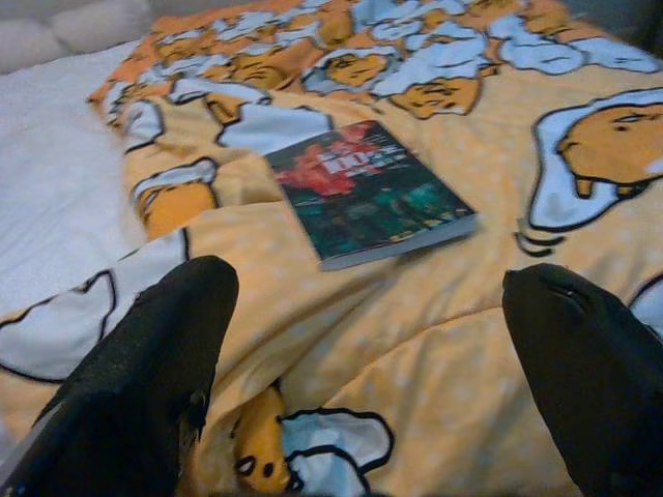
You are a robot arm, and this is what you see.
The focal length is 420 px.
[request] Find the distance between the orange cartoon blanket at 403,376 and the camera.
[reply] Approximately 32.5 cm.
